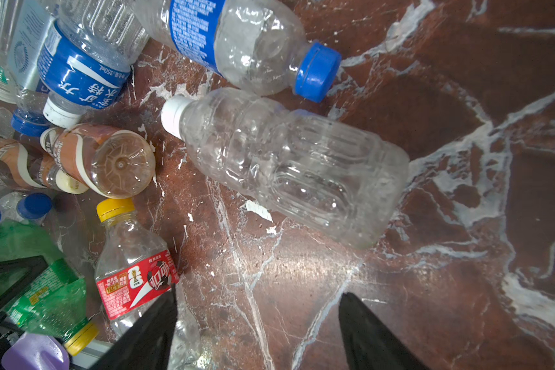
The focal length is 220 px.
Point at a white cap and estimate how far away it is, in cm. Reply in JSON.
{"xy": [173, 107], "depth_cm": 16.2}
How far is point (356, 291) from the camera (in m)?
0.162
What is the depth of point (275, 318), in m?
0.188
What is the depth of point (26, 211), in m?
0.284
